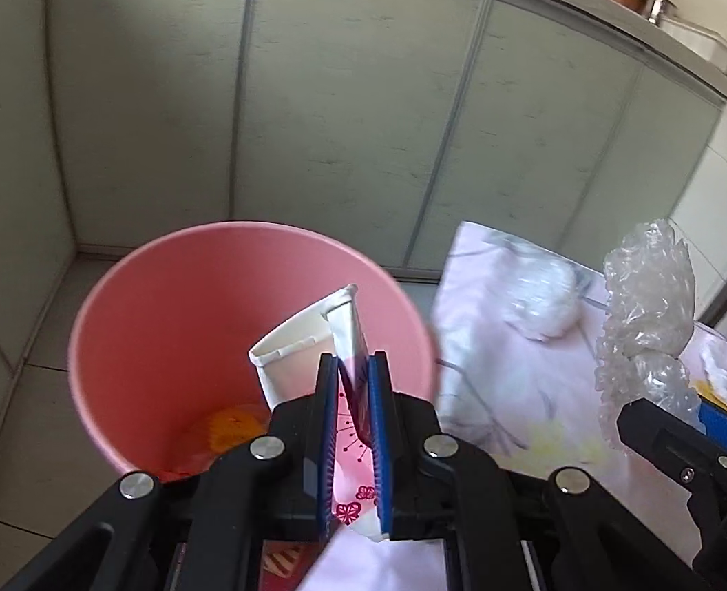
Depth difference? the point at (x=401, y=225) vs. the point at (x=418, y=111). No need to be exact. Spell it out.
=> Eighteen centimetres.
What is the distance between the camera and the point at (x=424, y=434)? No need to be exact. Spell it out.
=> Nine centimetres.
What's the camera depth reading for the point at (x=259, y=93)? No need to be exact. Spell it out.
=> Sixty-five centimetres.
